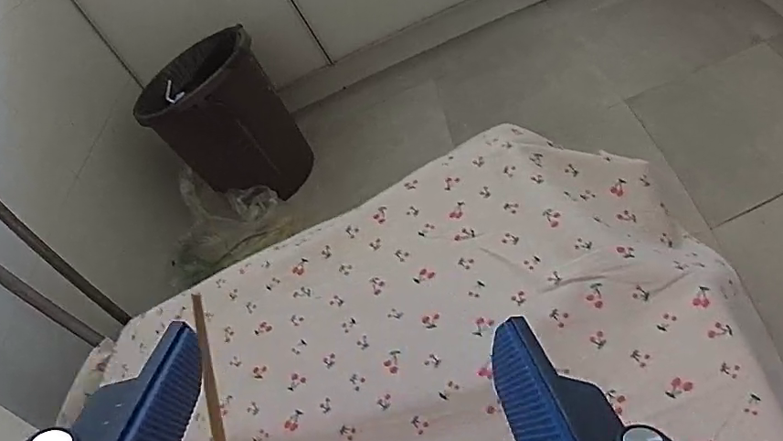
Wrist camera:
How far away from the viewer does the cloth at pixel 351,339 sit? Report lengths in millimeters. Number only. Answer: 430
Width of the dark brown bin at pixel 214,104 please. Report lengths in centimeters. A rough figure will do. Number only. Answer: 21
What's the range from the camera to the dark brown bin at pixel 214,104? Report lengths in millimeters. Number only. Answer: 922
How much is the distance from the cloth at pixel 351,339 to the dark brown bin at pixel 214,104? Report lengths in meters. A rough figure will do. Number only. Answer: 0.60
